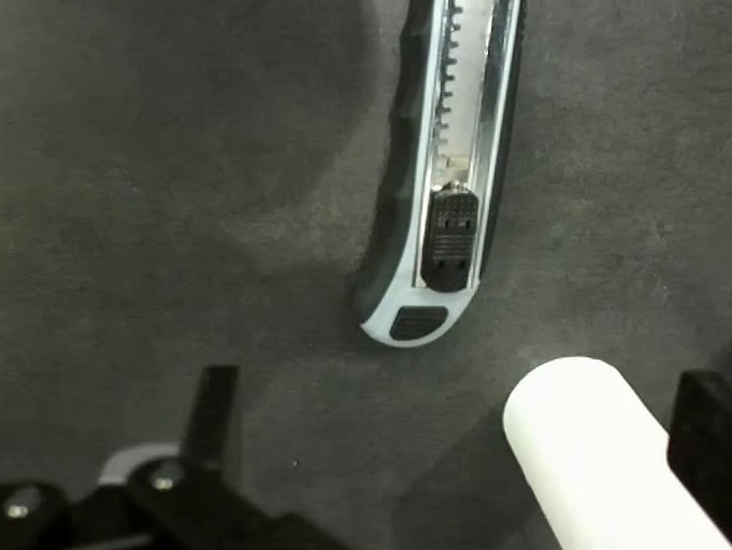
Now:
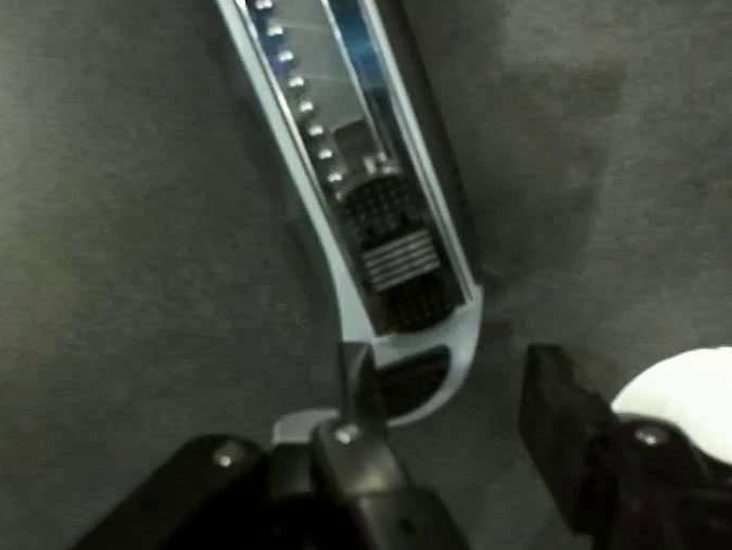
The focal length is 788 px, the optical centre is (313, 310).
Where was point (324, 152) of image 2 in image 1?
[439, 164]
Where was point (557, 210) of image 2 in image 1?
[540, 246]
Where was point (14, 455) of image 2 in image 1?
[141, 289]
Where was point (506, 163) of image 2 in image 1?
[523, 208]
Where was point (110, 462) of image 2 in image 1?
[203, 315]
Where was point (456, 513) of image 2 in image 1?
[405, 421]
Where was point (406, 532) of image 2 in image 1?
on the gripper
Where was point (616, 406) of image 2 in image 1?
[527, 378]
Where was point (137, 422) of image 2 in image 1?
[234, 293]
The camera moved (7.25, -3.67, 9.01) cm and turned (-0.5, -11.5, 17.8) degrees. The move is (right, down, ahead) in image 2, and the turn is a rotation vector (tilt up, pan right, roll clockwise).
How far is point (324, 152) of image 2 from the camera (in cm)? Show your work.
In image 1: (439, 164)
Lens distortion: small
Corrected for the turn = (439, 164) rotated by (0.5, 11.5, -17.8) degrees = (551, 91)
Disparity in x = 551 - 324 = 227 px
Pixels from centre = 551 - 313 = 238 px
Depth = (focal length × move right - pixels from centre × move ahead) / disparity = (788 × 7.25 - 238 × 9.01) / 227 = (5713 - 2144.38) / 227 = 3568.62 / 227 = 15.7 cm
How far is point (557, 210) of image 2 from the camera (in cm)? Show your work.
In image 1: (540, 246)
Lens distortion: small
Corrected for the turn = (540, 246) rotated by (0.5, 11.5, -17.8) degrees = (687, 136)
Disparity in x = 687 - 557 = 130 px
Pixels from centre = 687 - 313 = 374 px
Depth = (focal length × move right - pixels from centre × move ahead) / disparity = (788 × 7.25 - 374 × 9.01) / 130 = (5713 - 3369.74) / 130 = 2343.26 / 130 = 18.0 cm
